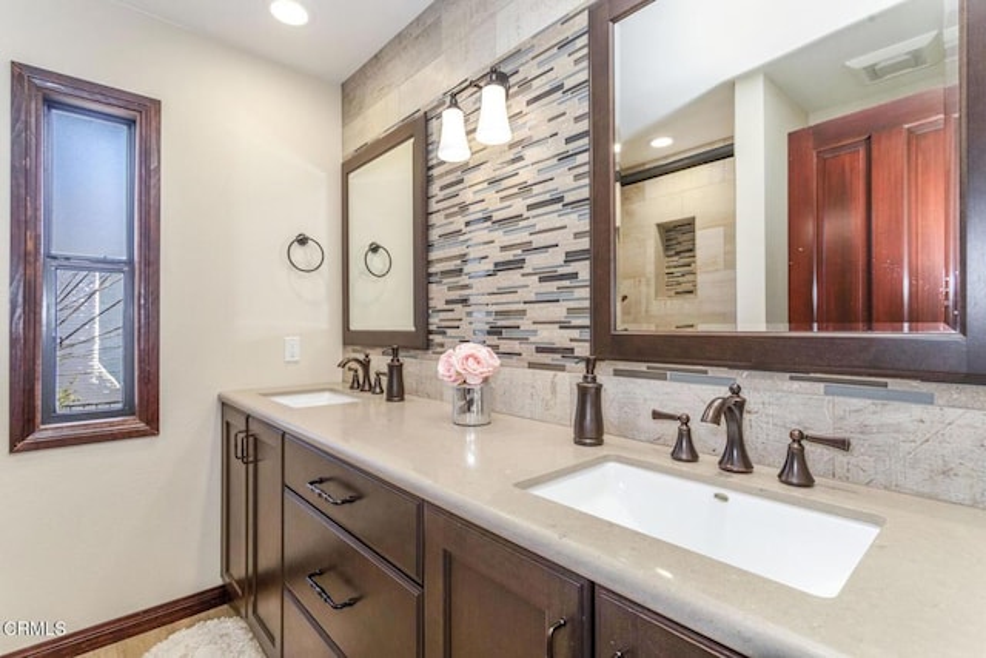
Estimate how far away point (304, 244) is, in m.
2.373
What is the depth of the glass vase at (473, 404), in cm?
143.6
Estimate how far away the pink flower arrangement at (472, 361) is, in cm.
141.6
